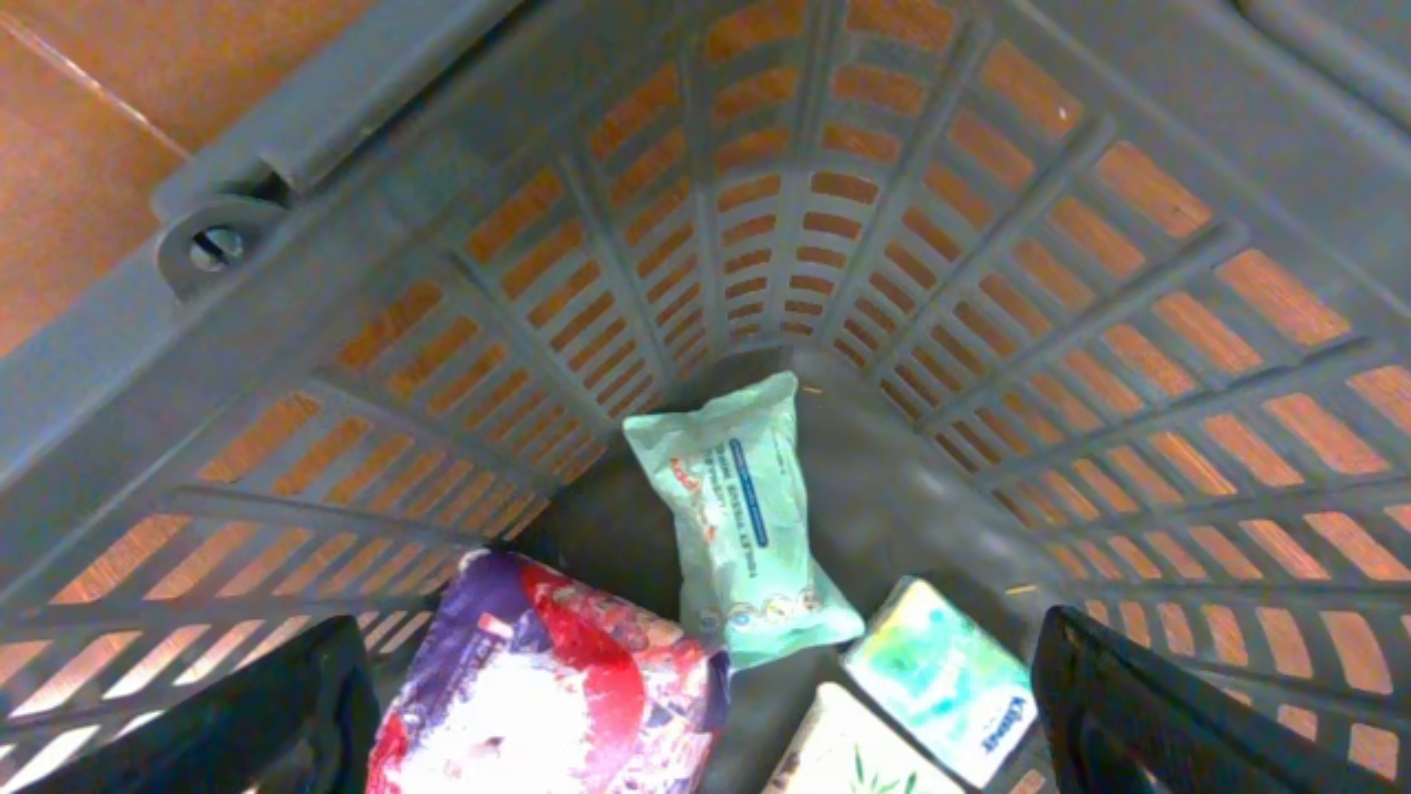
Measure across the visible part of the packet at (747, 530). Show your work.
True span ≈ 11.6 cm
Edge pixels: (709, 401), (784, 653)
Span in pixels = √((784 − 709)² + (653 − 401)²) = 263 px
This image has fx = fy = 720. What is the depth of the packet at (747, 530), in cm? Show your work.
Distance = focal length × true span ÷ span in pixels = 720 × 11.6 ÷ 263 = 31.8 cm
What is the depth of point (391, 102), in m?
0.118
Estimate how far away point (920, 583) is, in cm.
31.6
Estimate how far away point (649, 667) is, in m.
0.261
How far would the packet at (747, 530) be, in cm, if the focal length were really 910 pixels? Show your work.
Distance = focal length × true span ÷ span in pixels = 910 × 11.6 ÷ 263 = 40.1 cm
